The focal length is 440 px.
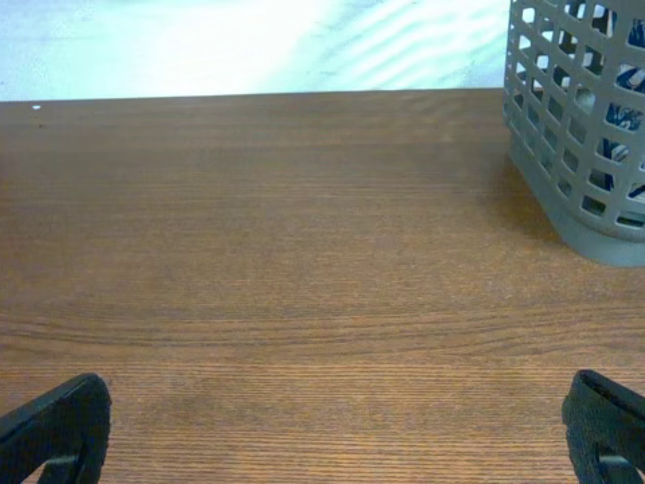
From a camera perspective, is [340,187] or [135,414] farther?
[340,187]

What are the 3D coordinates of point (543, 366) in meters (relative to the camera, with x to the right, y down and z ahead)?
(0.137, 0.077, 0.259)

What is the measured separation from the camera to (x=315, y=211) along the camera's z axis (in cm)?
39.7

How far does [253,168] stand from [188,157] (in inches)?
3.15

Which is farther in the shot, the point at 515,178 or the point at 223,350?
the point at 515,178

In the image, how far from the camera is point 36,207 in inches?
17.08

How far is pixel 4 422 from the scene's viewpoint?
0.233 feet

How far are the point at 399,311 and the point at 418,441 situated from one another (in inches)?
3.60

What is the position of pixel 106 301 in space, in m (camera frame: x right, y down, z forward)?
(-0.159, 0.044, 0.333)

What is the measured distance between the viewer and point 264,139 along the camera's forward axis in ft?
1.663

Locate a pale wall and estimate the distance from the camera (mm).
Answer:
[191, 49], 579 mm

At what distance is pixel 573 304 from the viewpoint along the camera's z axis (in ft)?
0.960

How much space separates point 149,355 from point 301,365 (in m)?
0.101

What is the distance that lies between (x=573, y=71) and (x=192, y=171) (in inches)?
14.06

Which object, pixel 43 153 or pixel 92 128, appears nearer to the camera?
pixel 43 153

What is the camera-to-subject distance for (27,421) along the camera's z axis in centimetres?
7.4

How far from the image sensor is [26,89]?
0.634 metres

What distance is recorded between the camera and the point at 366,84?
0.591 meters
